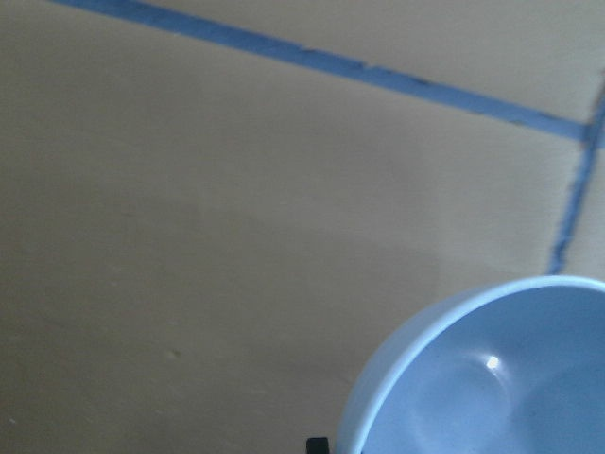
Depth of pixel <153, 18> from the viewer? ~8.1in.
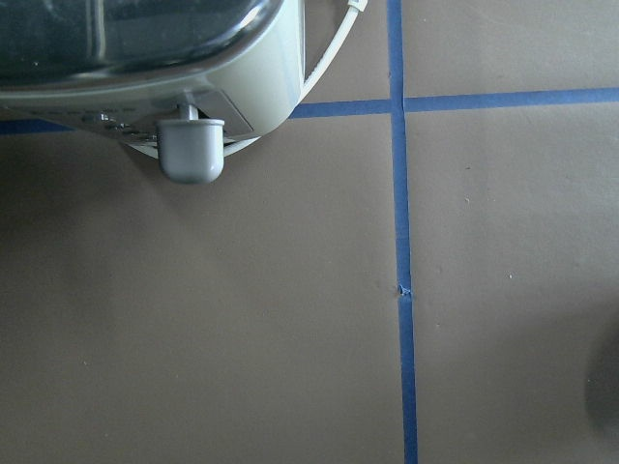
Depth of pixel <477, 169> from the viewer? ~12.7in.
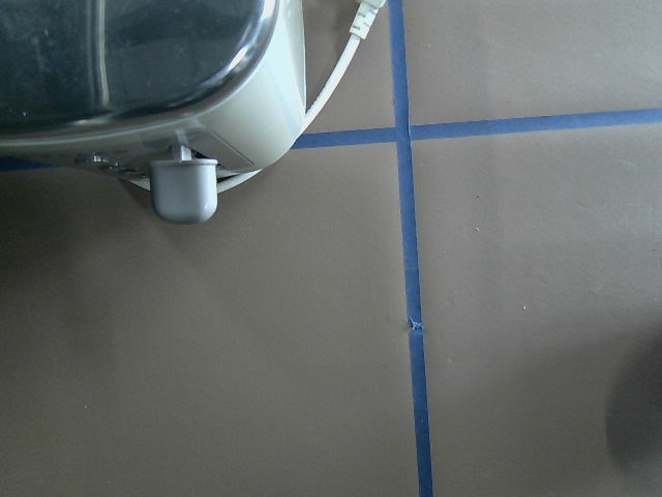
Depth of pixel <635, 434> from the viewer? ~13.4in.
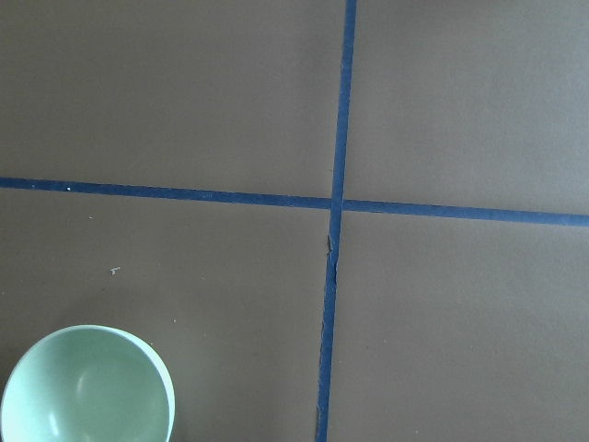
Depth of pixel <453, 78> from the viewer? ~15.5in.
